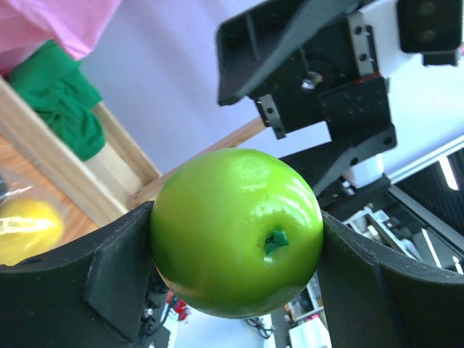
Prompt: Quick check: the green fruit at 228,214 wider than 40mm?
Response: Yes

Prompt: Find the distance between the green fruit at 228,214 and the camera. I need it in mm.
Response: 100mm

